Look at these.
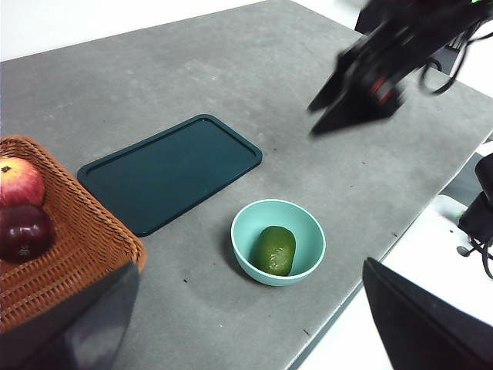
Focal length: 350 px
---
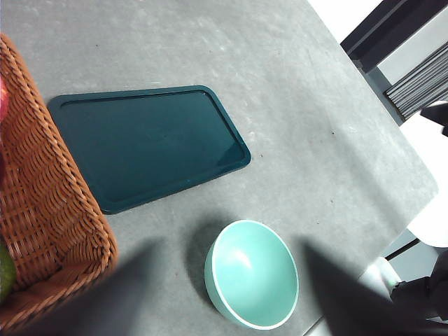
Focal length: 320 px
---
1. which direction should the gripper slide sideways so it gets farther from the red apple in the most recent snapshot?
Right
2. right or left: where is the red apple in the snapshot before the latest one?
Left
